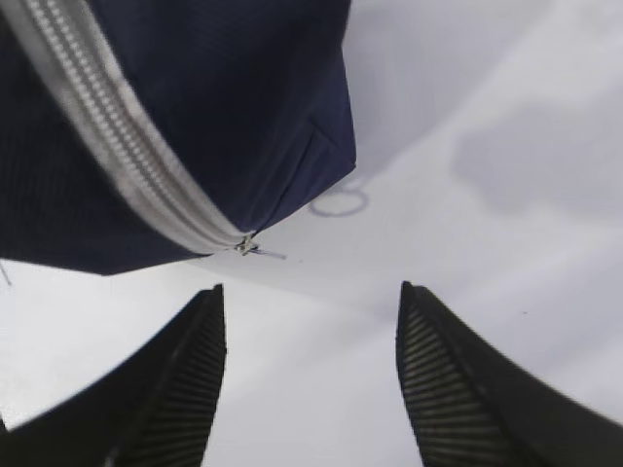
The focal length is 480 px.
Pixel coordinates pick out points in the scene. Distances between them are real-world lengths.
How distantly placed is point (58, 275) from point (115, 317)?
0.138 feet

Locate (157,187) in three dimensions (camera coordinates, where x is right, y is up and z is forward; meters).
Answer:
(-0.036, 0.007, 0.111)

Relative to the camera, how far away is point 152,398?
0.072 m

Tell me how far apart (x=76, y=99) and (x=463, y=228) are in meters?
0.249

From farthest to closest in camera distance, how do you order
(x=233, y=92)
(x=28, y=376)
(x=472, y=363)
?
(x=28, y=376) > (x=233, y=92) > (x=472, y=363)

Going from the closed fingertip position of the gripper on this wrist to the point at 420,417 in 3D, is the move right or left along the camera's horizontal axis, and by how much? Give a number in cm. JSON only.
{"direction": "right", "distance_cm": 2.4}

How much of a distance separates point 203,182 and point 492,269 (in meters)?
0.231

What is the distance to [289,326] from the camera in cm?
28.9

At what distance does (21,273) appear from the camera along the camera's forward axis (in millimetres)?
286

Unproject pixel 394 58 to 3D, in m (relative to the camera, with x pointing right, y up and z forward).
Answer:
(0.052, 0.100, 0.305)

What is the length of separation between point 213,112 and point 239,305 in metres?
0.201

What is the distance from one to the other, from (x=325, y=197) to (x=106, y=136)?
0.203m

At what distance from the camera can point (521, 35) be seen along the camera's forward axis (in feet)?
1.015

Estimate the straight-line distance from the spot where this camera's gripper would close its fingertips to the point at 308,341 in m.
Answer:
0.175

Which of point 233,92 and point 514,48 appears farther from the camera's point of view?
point 514,48

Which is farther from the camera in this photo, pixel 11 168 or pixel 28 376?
pixel 28 376

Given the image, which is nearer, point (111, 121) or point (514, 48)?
point (111, 121)

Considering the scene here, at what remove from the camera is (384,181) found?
29.8cm

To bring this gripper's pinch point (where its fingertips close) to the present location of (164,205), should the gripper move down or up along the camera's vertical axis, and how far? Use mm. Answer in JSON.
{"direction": "up", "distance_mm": 28}

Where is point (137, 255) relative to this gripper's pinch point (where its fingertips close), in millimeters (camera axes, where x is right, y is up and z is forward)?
(-47, 14, 11)

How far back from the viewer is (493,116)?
0.305m

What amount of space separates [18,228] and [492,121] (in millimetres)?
273

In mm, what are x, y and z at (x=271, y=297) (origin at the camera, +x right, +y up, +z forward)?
(-26, -50, 290)

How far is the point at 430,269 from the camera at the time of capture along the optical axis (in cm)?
29.5

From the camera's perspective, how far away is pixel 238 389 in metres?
0.285

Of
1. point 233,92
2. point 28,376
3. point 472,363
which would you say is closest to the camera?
point 472,363

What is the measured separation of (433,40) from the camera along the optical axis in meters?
0.307
